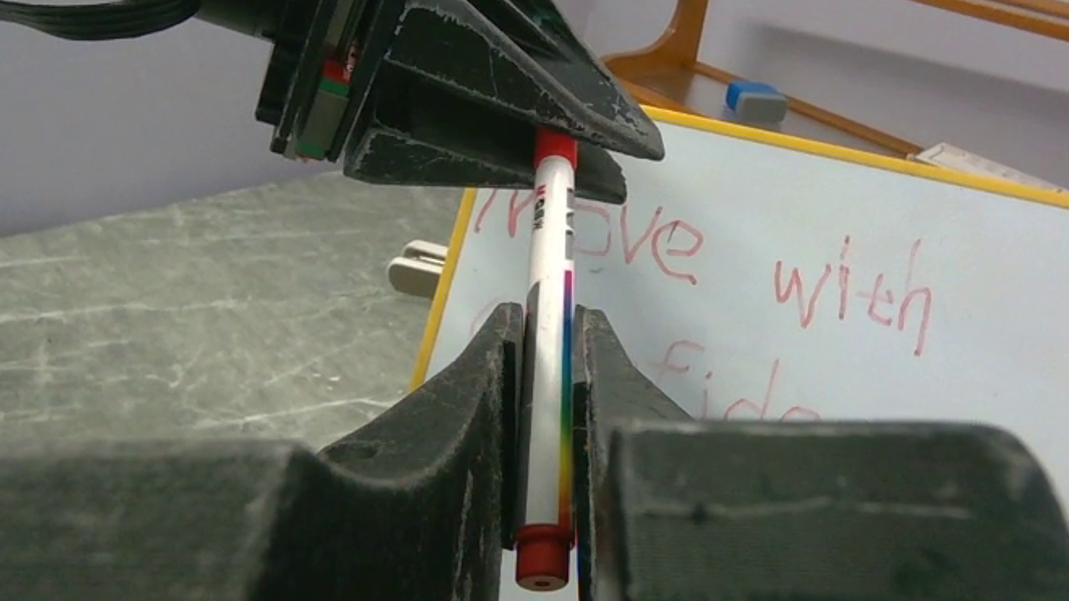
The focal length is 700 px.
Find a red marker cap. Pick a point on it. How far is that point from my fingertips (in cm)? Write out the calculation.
Where the fingertips would meet: at (554, 328), depth ≈ 14.9 cm
Red marker cap: at (541, 543), depth ≈ 10.7 cm
Forward = object depth - fingertip depth = 10.7 - 14.9 = -4.2 cm
Right of the fingertips ≈ 0.0 cm
Down from the fingertips ≈ 2.8 cm
Distance = sqrt(forward^2 + right^2 + down^2) = sqrt((-4.2)^2 + 0.0^2 + 2.8^2) = 5.0 cm
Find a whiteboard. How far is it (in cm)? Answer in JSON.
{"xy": [823, 282], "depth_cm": 31.8}
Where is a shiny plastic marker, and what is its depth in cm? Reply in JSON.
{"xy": [546, 357], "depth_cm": 13.3}
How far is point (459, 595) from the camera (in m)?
0.07
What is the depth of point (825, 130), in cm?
63.1
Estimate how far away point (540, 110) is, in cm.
17.4
